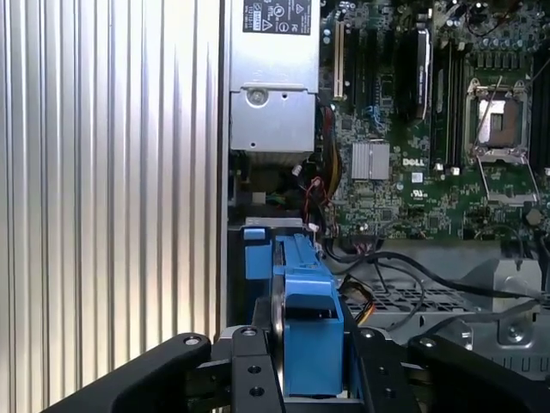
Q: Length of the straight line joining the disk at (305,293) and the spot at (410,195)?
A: 0.328m
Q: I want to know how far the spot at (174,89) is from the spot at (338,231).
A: 0.263m
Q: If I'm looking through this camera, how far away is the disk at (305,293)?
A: 0.122m
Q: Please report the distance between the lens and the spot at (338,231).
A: 0.406m
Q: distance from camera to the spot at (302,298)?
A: 0.122m
